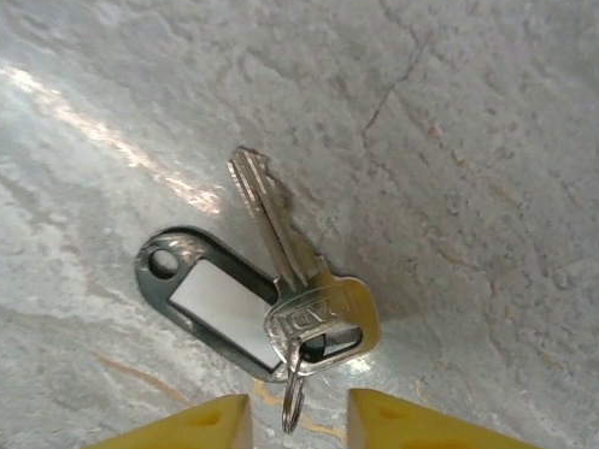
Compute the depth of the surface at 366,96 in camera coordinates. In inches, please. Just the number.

3.5

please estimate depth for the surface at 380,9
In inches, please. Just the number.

3.3

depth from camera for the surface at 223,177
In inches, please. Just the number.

3.8

